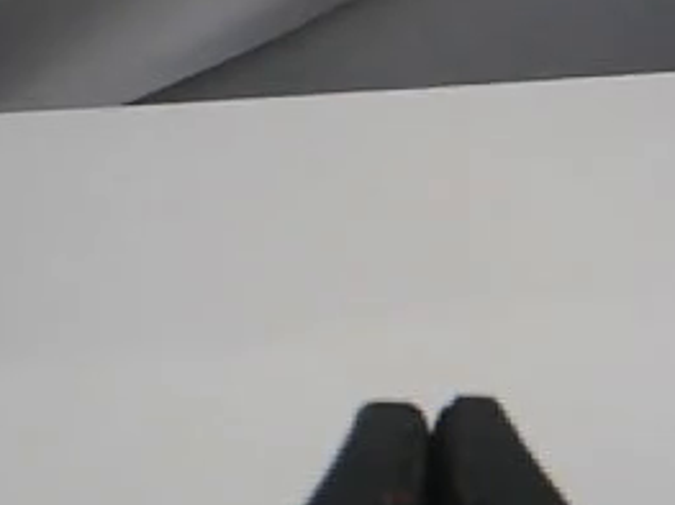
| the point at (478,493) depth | 9.5 centimetres. |
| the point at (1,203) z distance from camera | 60.6 centimetres. |
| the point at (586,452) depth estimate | 43.0 centimetres. |
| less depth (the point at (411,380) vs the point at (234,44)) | The point at (411,380). |
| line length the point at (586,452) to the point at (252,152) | 27.8 centimetres. |
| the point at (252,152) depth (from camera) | 64.6 centimetres. |
